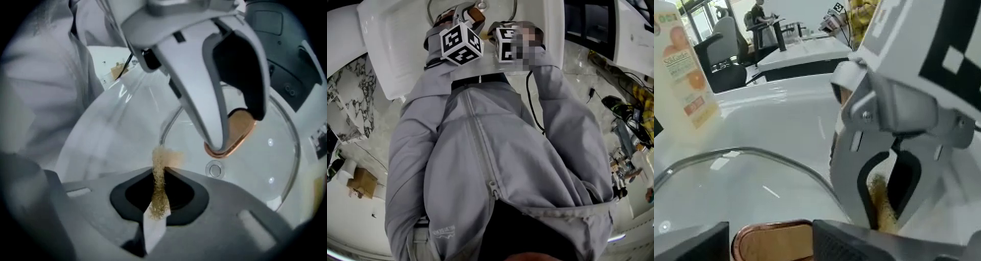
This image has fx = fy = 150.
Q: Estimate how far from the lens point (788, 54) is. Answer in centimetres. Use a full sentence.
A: The z-distance from the camera to point (788, 54) is 72.1cm.
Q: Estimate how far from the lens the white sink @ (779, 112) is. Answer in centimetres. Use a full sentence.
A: The z-distance from the camera to the white sink @ (779, 112) is 27.5cm.
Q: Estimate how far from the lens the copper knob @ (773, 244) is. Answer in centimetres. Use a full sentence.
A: The z-distance from the camera to the copper knob @ (773, 244) is 7.7cm.
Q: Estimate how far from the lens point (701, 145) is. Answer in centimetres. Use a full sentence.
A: The z-distance from the camera to point (701, 145) is 18.3cm.
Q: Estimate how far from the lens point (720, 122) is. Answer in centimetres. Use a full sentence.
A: The z-distance from the camera to point (720, 122) is 23.4cm.
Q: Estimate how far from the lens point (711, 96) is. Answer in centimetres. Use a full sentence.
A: The z-distance from the camera to point (711, 96) is 21.5cm.
